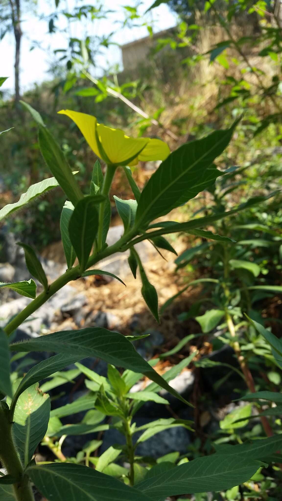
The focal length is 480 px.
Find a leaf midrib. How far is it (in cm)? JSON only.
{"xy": [177, 179], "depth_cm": 17.9}
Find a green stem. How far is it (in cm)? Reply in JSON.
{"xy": [65, 280], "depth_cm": 19.5}
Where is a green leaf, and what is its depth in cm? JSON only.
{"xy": [97, 349], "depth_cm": 18.1}
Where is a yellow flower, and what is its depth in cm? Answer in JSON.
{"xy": [117, 142], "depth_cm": 18.9}
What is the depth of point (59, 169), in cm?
18.2
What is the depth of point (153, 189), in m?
0.182
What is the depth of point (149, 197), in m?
0.184
